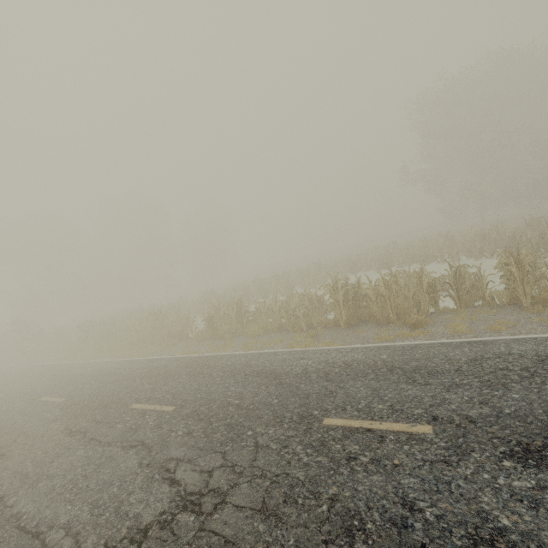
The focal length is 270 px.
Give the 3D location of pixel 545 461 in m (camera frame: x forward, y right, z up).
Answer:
(3.28, 3.26, -2.25)

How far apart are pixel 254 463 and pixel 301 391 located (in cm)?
208

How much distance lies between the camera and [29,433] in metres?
7.86

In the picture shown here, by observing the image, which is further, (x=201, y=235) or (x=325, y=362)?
(x=201, y=235)

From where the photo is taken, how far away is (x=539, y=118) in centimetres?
3030

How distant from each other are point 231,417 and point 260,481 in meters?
2.00

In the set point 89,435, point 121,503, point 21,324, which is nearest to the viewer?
point 121,503

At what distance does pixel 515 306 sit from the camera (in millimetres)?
8500

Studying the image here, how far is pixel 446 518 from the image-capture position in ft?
9.76

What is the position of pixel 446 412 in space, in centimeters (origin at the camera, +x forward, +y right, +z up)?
(449, 283, -227)

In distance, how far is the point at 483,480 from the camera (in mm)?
3260

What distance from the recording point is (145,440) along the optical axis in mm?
5969

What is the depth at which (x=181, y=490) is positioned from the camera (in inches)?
171

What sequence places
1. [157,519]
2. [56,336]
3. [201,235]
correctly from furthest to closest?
[201,235]
[56,336]
[157,519]

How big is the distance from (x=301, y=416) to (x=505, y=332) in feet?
19.2

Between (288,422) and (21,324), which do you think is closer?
(288,422)

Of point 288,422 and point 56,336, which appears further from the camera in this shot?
point 56,336

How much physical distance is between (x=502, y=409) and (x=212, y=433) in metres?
5.09
